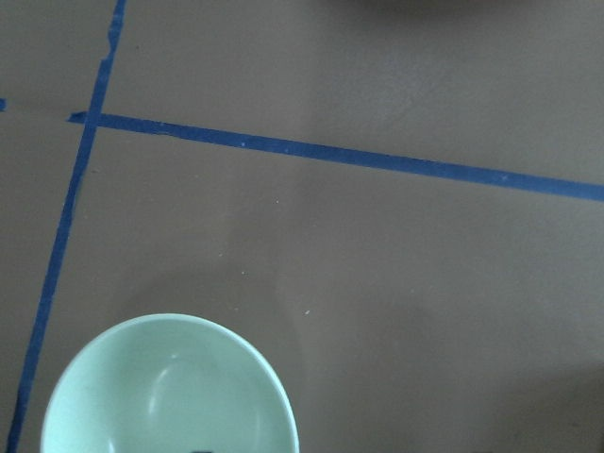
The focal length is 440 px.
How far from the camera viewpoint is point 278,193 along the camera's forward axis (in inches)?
11.30

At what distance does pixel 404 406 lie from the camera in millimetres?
260

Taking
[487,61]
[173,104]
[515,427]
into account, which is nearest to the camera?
[515,427]

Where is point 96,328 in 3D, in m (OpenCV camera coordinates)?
(-0.137, 0.069, 0.289)

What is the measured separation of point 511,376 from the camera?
10.06 inches

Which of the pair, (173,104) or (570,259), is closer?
(570,259)

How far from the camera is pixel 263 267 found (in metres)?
0.281

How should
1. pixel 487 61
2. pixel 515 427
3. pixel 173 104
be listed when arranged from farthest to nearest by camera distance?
pixel 173 104
pixel 487 61
pixel 515 427

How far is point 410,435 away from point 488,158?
176 mm

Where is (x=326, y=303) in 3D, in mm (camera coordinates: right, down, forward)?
(14, 49, 274)

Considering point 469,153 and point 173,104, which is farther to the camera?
point 173,104

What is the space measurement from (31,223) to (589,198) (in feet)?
1.202

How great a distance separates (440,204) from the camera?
10.79 inches

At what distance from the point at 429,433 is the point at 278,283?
0.413 feet

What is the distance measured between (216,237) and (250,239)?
23mm

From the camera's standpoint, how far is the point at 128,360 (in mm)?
262

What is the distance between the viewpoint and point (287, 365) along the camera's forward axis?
0.271 m

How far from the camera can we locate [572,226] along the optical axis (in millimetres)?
263

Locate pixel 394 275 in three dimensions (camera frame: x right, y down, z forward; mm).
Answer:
(57, 31, 271)

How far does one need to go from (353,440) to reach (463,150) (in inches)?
7.50

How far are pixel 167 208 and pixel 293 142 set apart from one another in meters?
0.095

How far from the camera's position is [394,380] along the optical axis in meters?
0.263
